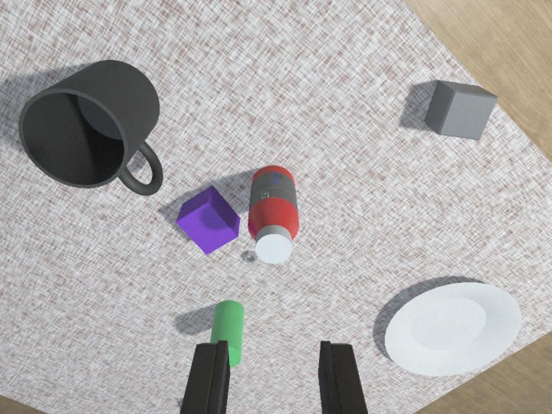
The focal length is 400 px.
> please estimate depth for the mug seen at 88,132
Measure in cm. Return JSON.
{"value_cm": 37}
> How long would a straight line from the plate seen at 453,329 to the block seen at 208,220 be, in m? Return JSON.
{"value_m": 0.36}
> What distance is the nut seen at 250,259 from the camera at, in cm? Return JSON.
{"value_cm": 47}
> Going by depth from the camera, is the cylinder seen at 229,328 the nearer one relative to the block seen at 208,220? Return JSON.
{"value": false}
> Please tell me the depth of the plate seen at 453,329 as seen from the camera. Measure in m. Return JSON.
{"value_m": 0.53}
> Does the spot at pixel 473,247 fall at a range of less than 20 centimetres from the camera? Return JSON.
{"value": false}
